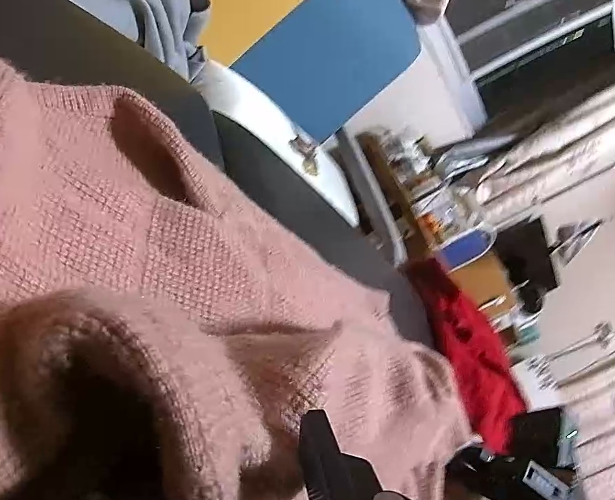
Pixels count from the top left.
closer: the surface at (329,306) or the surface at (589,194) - the surface at (329,306)
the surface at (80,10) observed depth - 0.9 feet
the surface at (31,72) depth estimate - 0.6 feet
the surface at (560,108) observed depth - 5.2 feet
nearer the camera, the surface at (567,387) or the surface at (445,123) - the surface at (445,123)
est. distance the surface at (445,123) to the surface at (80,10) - 5.3 feet
